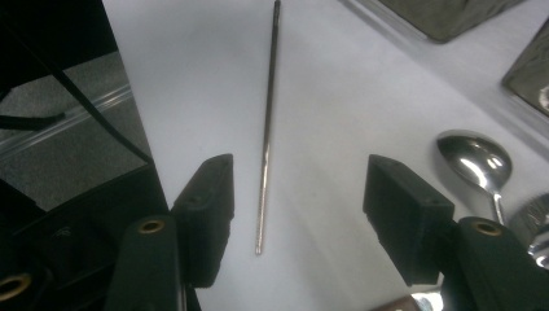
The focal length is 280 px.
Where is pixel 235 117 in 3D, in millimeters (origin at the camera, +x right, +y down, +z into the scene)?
(-30, -30, 218)

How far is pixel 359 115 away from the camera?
0.20 m

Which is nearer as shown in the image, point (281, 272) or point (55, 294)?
point (281, 272)

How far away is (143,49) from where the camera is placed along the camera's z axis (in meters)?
0.27

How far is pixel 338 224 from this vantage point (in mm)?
167

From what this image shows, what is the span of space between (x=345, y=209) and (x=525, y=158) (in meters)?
0.12

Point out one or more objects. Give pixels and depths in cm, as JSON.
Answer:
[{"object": "chopstick", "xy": [267, 130], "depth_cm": 20.8}]

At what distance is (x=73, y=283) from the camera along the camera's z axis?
8.78 inches

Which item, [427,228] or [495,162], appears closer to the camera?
[427,228]

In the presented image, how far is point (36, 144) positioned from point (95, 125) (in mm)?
237

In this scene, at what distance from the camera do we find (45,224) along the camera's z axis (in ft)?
1.14

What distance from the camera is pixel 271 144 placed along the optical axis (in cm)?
20.2

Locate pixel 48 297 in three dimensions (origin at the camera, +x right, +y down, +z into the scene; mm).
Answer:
(-173, 109, 214)

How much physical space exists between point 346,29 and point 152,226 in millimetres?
243

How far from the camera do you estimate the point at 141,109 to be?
0.24 m

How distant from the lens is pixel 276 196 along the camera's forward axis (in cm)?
18.2

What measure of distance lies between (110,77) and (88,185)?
526 mm

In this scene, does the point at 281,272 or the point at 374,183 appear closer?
the point at 374,183
